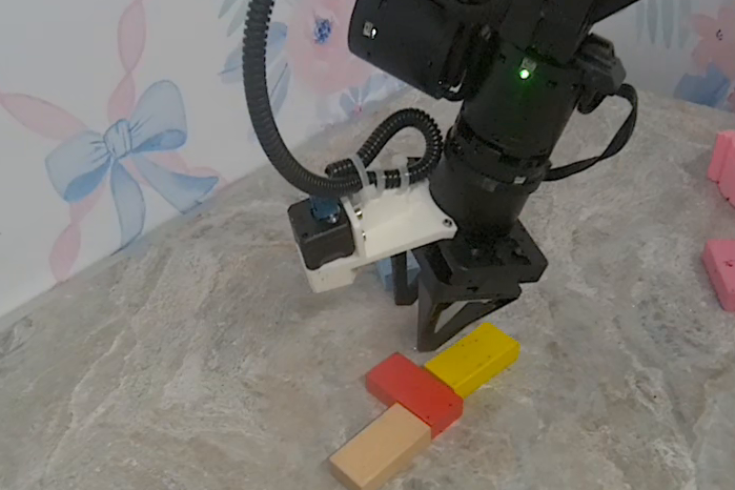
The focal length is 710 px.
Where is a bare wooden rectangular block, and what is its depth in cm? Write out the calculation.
Position in the image: (395, 436)
Edges: (343, 483), (419, 418)
Size in pixels = sqrt((419 - 343)^2 + (483 - 418)^2) = 100 px
True size: about 6.1 cm
Depth = focal length * true size / size in pixels = 710 * 6.1 / 100 = 43.3 cm
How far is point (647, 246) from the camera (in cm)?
55.5
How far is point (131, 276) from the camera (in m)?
0.610
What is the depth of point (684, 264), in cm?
53.4
